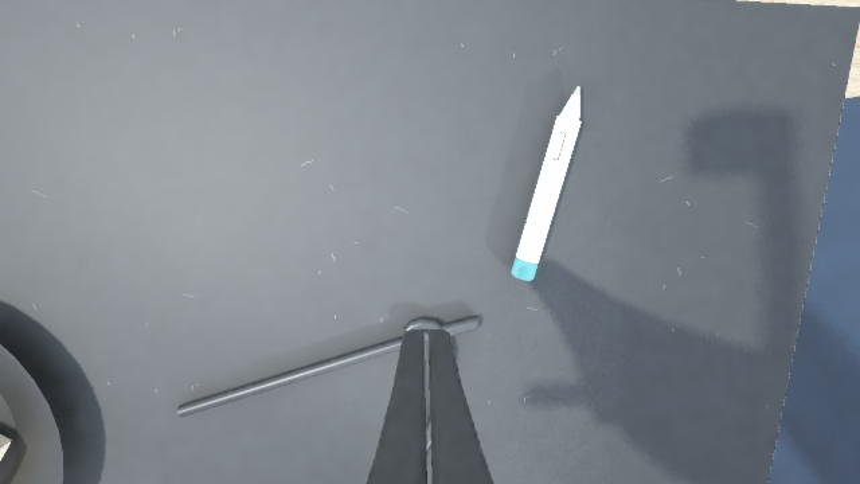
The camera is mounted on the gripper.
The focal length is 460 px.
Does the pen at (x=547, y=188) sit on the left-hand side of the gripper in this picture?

no

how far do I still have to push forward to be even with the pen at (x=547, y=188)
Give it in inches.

4

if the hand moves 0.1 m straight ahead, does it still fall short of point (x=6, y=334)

no

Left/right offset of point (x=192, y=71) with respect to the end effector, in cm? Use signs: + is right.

-10

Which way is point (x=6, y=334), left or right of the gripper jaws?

left

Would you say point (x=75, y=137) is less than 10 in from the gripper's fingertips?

yes

